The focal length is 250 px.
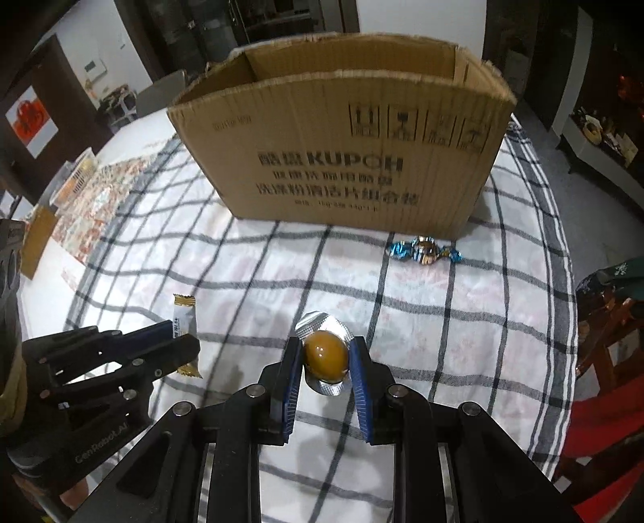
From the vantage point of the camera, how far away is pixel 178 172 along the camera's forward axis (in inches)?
13.44

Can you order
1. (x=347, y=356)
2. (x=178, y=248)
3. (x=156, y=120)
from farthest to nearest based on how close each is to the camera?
(x=156, y=120)
(x=178, y=248)
(x=347, y=356)

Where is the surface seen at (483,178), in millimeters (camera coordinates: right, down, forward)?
(107, -66, 134)

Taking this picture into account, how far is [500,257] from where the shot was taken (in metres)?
0.198

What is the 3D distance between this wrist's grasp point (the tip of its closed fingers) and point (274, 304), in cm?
9.7

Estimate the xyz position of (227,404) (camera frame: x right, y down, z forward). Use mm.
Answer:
(-33, 42, 71)

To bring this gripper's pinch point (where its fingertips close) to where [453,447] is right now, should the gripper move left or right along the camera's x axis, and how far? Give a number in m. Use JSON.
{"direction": "right", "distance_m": 0.041}

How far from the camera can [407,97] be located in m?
0.099

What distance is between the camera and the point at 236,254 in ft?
0.796

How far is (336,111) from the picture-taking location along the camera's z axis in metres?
0.118

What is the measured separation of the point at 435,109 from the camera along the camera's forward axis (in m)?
0.100

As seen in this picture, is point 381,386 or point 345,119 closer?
point 381,386

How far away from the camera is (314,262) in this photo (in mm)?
225

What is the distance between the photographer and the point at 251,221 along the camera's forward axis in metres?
0.259

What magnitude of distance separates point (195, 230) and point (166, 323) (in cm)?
15.8

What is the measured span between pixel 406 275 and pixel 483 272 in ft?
0.249

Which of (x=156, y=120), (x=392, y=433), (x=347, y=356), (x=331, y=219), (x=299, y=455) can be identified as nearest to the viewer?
(x=392, y=433)

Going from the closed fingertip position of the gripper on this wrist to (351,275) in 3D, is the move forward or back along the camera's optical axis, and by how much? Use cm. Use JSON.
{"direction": "forward", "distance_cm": 8.6}

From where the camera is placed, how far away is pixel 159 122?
1.743 feet

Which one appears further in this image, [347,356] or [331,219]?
[331,219]

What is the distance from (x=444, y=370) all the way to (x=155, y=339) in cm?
21.3

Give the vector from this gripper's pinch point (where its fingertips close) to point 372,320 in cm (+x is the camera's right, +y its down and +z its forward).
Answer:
(3.6, -0.2, 6.7)

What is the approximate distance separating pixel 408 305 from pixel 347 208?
0.096m

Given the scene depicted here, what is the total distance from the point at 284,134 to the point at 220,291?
0.157m

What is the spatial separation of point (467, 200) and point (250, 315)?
0.665 ft

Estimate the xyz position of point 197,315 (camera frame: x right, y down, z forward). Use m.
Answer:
(-0.127, 0.038, 0.220)
